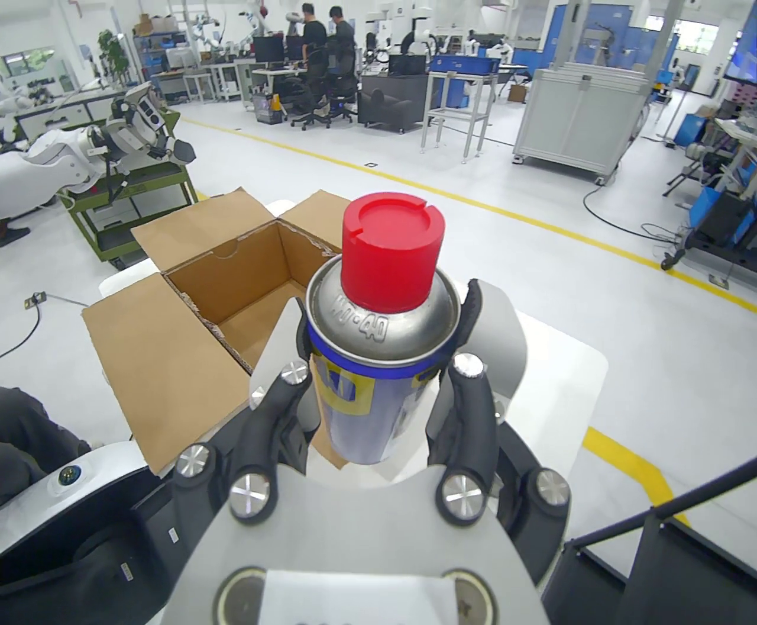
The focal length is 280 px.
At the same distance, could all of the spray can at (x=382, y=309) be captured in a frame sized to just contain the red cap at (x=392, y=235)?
no
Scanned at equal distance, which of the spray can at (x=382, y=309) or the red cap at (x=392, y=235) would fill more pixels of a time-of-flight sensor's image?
the spray can
